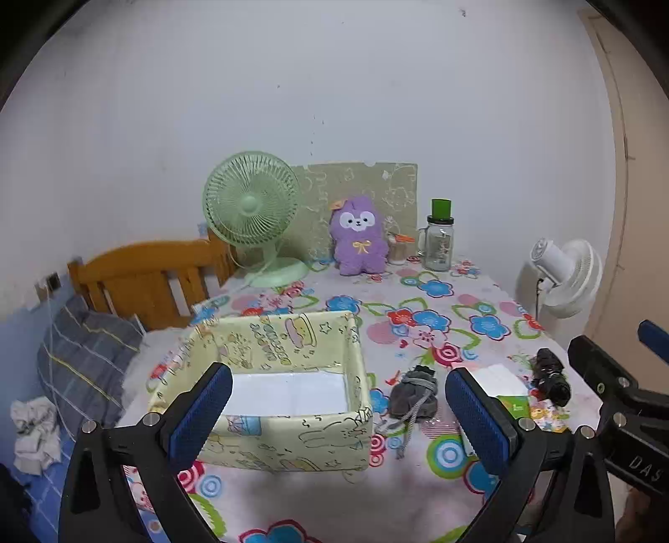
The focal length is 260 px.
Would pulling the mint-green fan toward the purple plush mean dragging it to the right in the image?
yes
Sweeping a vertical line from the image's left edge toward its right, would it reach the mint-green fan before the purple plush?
yes
